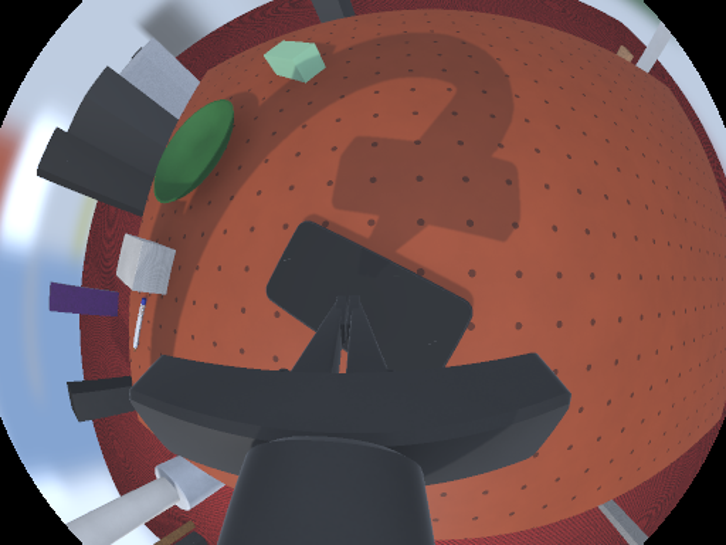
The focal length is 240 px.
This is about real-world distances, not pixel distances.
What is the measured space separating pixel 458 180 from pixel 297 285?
158mm

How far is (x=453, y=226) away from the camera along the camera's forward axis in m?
0.176

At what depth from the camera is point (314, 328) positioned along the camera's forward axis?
0.180 m

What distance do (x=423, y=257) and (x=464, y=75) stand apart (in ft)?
0.729

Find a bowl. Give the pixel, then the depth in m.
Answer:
[193,151], 0.267 m

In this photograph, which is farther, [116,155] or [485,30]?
[116,155]

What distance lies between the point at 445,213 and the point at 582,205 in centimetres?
13.8

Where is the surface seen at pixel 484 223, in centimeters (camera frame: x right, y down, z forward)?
(9.5, -3.8, 17.1)

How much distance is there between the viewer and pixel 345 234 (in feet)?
0.639

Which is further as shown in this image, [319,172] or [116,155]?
[116,155]

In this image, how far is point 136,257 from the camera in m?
0.194

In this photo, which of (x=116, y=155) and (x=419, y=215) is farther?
(x=116, y=155)

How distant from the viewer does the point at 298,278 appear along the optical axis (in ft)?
0.621

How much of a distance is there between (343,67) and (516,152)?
232 mm

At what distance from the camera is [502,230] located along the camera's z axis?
0.547 ft

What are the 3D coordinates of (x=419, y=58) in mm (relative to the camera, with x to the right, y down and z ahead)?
(68, -261, 211)

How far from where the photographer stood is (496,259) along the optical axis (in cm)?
16.5

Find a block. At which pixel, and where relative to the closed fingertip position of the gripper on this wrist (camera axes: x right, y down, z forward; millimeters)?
(145, 264), offset (-245, -29, 52)

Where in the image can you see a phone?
[387, 297]

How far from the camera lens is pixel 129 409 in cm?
86.0

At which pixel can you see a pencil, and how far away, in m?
(139, 322), 0.245 m
